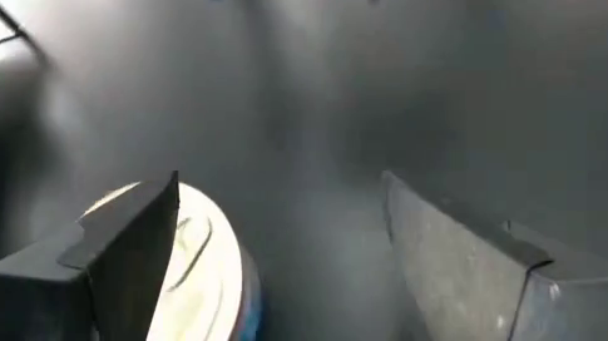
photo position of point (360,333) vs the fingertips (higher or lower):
Lower.
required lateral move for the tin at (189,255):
Left.
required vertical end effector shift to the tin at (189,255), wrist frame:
4.3 cm down.
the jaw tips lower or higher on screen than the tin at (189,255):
Higher.
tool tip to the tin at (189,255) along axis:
2.7 cm.
